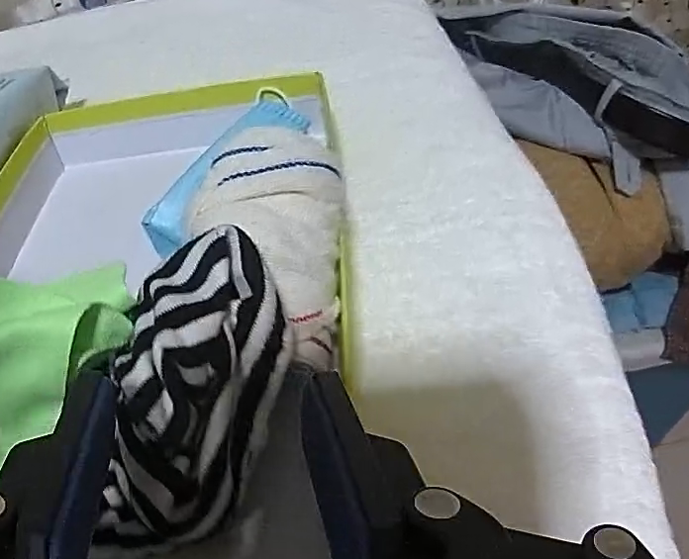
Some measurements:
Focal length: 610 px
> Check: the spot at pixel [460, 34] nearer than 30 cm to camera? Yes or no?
no
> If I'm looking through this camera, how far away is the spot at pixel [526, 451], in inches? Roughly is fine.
7 in
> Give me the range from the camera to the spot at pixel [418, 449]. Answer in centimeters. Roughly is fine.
17 cm
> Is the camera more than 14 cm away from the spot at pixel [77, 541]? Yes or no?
no
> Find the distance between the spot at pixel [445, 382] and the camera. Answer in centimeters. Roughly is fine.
19 cm
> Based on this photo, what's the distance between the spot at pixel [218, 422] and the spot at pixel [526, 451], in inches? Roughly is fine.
4 in
